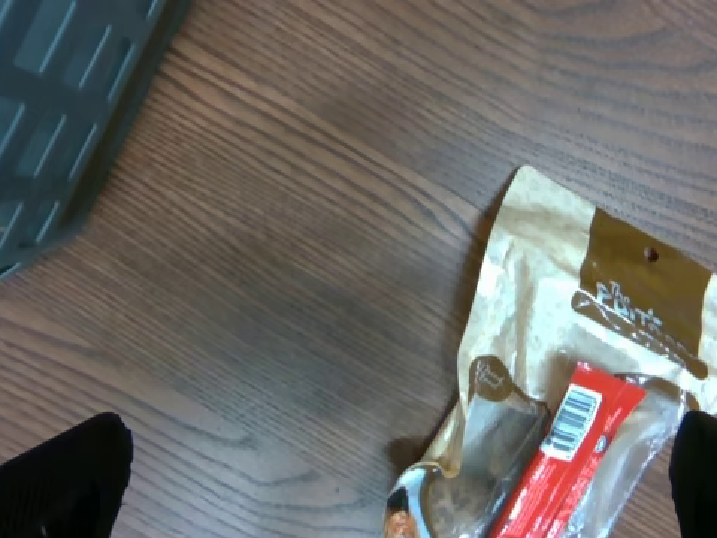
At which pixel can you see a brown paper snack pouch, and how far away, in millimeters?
(626,323), 206 millimeters

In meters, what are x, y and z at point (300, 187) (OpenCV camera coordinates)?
(-0.029, -0.041, 0.248)

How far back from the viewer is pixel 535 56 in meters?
0.232

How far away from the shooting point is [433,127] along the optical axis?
239 millimetres

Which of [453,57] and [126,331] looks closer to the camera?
[453,57]

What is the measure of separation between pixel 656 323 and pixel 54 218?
271 mm

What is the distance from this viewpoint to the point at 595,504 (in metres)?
0.214

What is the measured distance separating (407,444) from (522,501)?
0.067 meters

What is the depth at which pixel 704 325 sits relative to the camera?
221 mm

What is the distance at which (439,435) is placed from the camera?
248 millimetres

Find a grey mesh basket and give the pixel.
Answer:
[12, 121]

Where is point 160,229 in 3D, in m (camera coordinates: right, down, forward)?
(-0.101, -0.020, 0.256)

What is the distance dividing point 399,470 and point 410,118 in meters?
0.182

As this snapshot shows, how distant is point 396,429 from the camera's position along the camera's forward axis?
0.837ft

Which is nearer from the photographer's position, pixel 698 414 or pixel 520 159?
pixel 698 414

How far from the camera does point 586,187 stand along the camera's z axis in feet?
0.774

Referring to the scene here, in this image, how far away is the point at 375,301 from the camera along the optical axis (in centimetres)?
25.0

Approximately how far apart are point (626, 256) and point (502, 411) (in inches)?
3.78

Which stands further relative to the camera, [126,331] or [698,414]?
[126,331]
